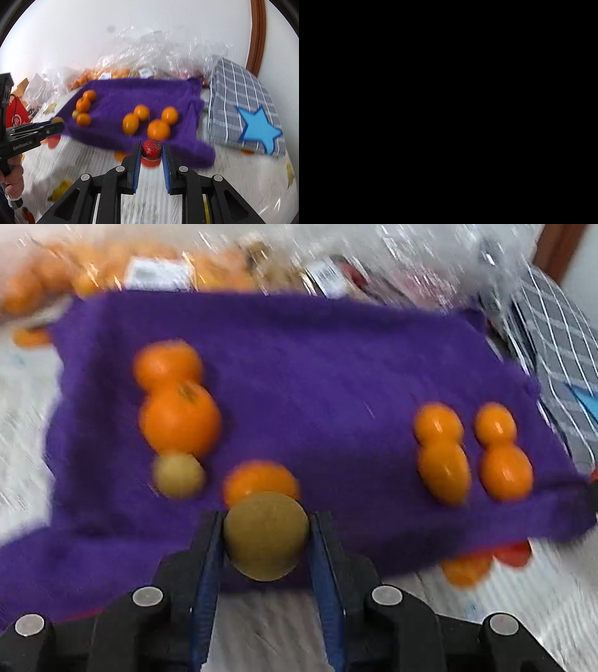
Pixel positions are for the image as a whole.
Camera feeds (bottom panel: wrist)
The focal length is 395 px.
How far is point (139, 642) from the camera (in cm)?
6.3
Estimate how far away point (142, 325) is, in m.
0.270
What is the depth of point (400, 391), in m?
0.295
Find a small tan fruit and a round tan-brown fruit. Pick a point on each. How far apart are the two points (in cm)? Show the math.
Small tan fruit: pixel (179, 476), depth ≈ 18.5 cm
Round tan-brown fruit: pixel (267, 536), depth ≈ 10.9 cm
Offset across the image ≈ 4.2 cm
Depth offset = 18.5 − 10.9 = 7.6 cm
Straight-line distance = √(offset across the image² + depth offset²) = √(4.2² + 7.6²) = 8.7 cm
